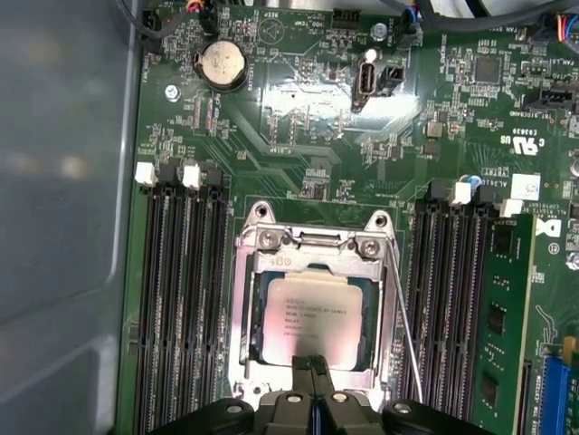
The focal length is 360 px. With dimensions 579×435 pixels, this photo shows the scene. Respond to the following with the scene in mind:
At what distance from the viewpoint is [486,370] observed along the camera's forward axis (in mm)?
155

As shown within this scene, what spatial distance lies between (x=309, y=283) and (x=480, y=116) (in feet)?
0.364

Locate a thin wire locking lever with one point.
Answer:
(407,334)

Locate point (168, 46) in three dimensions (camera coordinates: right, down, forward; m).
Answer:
(-0.058, -0.083, 0.169)

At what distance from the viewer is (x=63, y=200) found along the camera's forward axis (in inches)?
4.94

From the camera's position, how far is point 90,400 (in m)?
0.161

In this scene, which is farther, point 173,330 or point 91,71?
point 173,330

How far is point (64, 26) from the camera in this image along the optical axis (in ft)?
0.392

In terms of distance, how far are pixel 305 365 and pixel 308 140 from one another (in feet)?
0.327

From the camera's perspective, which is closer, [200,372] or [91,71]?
[91,71]

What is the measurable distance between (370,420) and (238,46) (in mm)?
155

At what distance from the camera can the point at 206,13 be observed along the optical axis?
155mm

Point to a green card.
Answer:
(498, 317)

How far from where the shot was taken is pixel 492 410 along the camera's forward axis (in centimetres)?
14.7

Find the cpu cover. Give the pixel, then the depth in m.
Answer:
(312, 265), 0.161 m

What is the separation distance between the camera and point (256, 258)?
0.164m

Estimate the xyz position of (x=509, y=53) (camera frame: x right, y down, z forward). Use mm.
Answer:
(103, -78, 165)

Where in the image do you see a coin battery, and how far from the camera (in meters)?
(219,64), 0.162 meters

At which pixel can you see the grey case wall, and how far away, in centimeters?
(62, 181), 12.4 centimeters

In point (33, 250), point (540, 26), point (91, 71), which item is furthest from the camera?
point (540, 26)

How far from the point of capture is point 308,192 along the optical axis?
0.168 meters

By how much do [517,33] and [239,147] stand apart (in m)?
0.140
